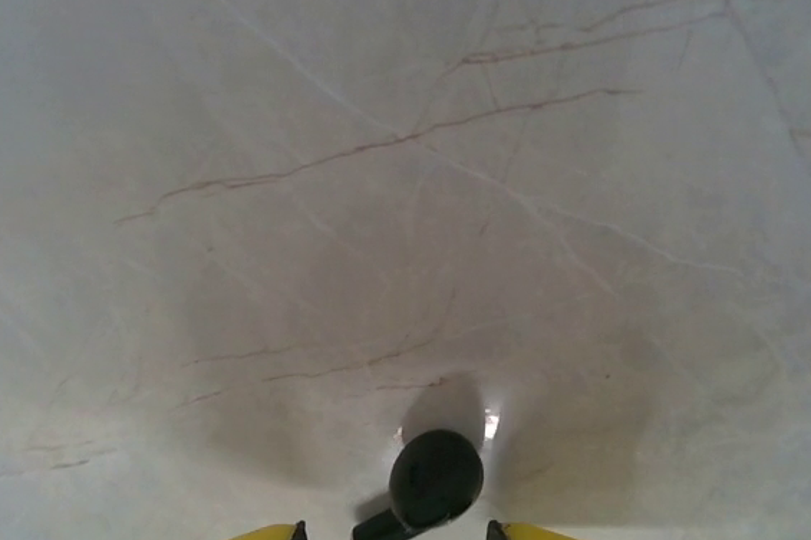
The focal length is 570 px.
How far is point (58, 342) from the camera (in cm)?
9.8
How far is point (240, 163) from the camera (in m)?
0.08
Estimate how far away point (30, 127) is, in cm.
8.2
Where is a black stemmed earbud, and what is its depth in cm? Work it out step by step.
Location: (429, 481)
Endpoints: (389, 481), (451, 519)
Span in pixels = sqrt((451 - 389)**2 + (519 - 481)**2) = 73 px
Actual span ~ 1.1 cm
Depth = focal length * actual span / span in pixels = 570 * 1.1 / 73 = 8.6 cm
